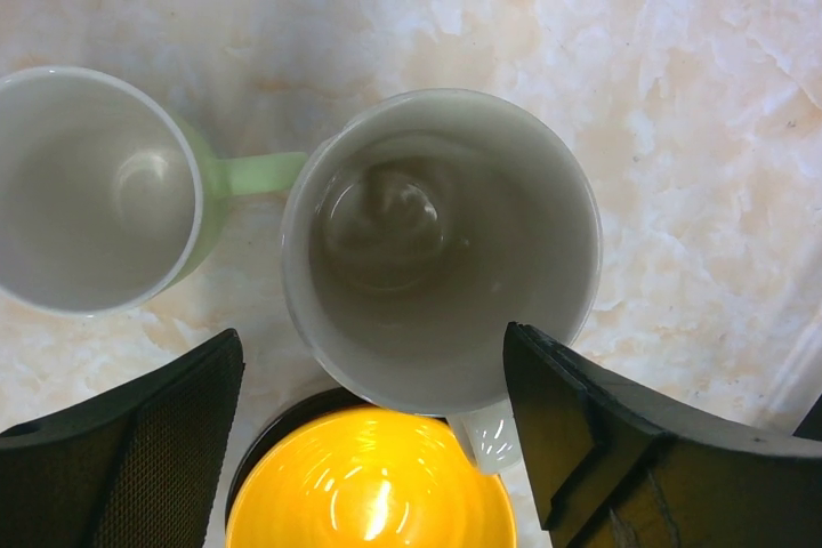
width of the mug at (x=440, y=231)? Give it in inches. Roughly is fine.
4 inches
